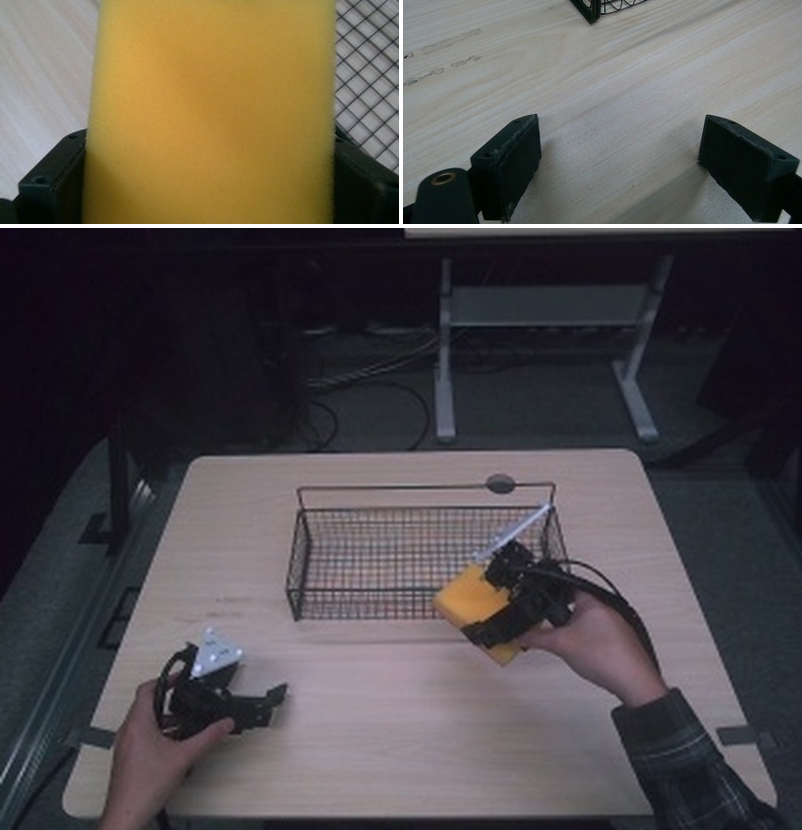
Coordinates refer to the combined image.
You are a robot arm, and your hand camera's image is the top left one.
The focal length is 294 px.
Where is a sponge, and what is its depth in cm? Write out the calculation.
Position in the image: (212, 130)
Opposite edges: (88, 131), (333, 136)
Size in pixels = sqrt((333 - 88)^2 + (136 - 131)^2) = 245 px
Physical size: about 6.1 cm
Distance from the camera = focal length * physical size / size in pixels = 294 * 6.1 / 245 = 7.3 cm
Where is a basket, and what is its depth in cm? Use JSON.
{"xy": [396, 84], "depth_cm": 21.1}
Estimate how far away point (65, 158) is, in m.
0.072
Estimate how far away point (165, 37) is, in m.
0.072
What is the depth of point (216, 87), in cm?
7.1
